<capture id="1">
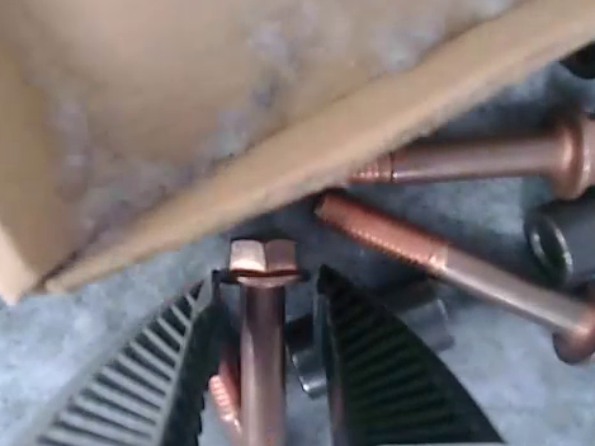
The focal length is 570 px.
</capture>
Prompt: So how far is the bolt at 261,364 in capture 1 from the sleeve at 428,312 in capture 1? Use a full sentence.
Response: The distance separating the bolt at 261,364 in capture 1 and the sleeve at 428,312 in capture 1 is roughly 35 mm.

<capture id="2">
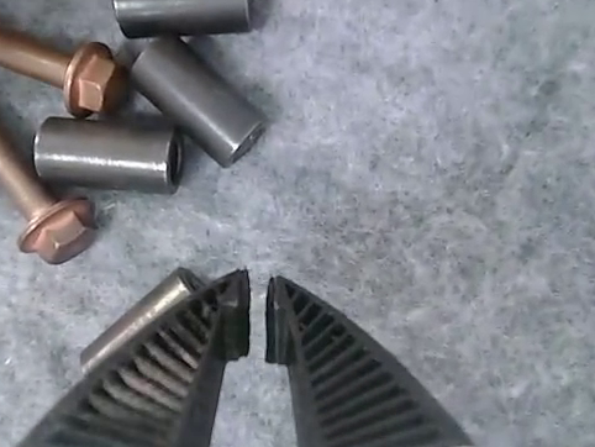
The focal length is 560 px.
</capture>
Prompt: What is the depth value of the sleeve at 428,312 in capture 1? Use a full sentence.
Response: From the look of it, the sleeve at 428,312 in capture 1 is 116 mm from the camera.

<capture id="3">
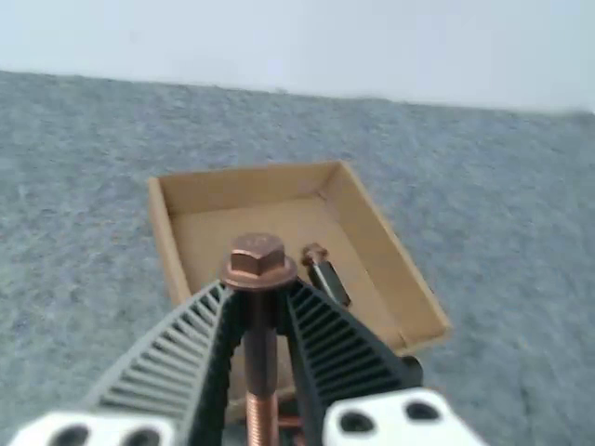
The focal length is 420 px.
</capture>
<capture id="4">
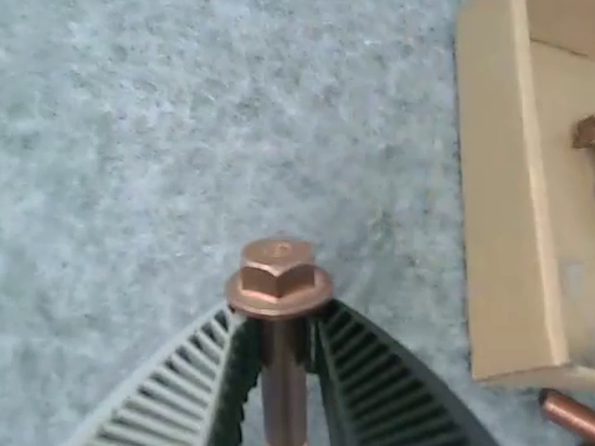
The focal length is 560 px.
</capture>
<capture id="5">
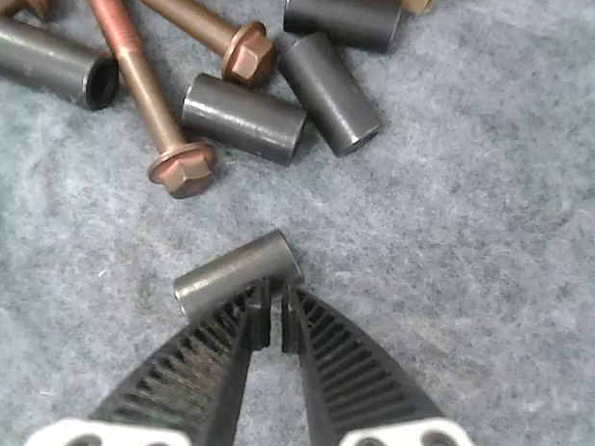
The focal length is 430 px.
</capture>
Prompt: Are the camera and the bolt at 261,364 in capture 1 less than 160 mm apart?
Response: Yes

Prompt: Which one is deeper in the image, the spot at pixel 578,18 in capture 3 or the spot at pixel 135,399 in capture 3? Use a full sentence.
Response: When the spot at pixel 135,399 in capture 3 and the spot at pixel 578,18 in capture 3 are compared by camera distance, the farther is the spot at pixel 578,18 in capture 3.

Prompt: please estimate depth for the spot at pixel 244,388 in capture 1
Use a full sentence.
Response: The scene depth at the spot at pixel 244,388 in capture 1 is 119 mm.

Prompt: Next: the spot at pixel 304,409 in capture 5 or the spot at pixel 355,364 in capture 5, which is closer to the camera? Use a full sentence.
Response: Of the spot at pixel 304,409 in capture 5 and the spot at pixel 355,364 in capture 5, the one in front from the camera's view is the spot at pixel 355,364 in capture 5.

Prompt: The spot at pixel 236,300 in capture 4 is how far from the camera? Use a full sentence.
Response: The scene depth at the spot at pixel 236,300 in capture 4 is 117 mm.

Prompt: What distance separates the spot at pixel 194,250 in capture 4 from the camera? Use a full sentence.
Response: Measured from the camera, the spot at pixel 194,250 in capture 4 is 174 mm away.

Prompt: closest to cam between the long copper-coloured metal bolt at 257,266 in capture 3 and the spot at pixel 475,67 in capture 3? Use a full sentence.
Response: Comparing the long copper-coloured metal bolt at 257,266 in capture 3 with the spot at pixel 475,67 in capture 3, the nearer to the camera is the long copper-coloured metal bolt at 257,266 in capture 3.

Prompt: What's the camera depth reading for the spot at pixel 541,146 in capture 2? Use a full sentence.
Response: The z-distance from the camera to the spot at pixel 541,146 in capture 2 is 153 mm.

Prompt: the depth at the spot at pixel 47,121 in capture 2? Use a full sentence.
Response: From where the picture was taken, the spot at pixel 47,121 in capture 2 is about 143 mm away.

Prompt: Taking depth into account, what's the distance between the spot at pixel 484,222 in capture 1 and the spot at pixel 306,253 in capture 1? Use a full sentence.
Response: The real-world distance between the spot at pixel 484,222 in capture 1 and the spot at pixel 306,253 in capture 1 is approximately 38 mm.

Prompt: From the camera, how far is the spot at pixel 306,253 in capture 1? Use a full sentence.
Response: The depth of the spot at pixel 306,253 in capture 1 is 125 mm.

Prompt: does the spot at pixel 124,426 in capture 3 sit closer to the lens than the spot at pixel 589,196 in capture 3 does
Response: Yes

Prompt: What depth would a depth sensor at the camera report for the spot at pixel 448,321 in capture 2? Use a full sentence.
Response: The spot at pixel 448,321 in capture 2 sits 154 mm from the camera.

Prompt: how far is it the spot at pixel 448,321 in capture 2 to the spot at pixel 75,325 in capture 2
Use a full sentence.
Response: The distance of the spot at pixel 448,321 in capture 2 from the spot at pixel 75,325 in capture 2 is about 103 mm.

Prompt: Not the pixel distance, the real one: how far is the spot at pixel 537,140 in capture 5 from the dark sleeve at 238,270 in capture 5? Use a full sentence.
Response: Between the spot at pixel 537,140 in capture 5 and the dark sleeve at 238,270 in capture 5, the distance is 107 mm.

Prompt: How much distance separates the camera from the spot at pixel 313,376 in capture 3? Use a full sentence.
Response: Measured from the camera, the spot at pixel 313,376 in capture 3 is 86 mm away.

